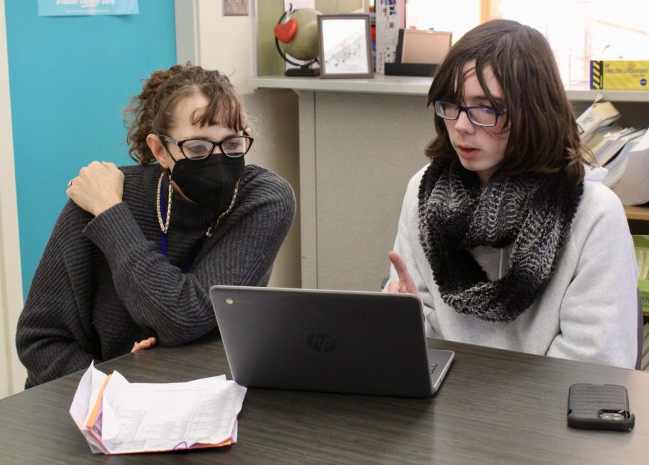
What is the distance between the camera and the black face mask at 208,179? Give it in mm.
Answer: About 1946 millimeters.
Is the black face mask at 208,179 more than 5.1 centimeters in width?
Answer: Yes
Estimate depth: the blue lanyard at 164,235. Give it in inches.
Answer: 79 inches, roughly.
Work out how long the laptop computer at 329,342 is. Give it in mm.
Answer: Roughly 304 millimeters at its longest.
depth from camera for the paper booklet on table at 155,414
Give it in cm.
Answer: 160 centimeters, roughly.
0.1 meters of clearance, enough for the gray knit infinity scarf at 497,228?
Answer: No
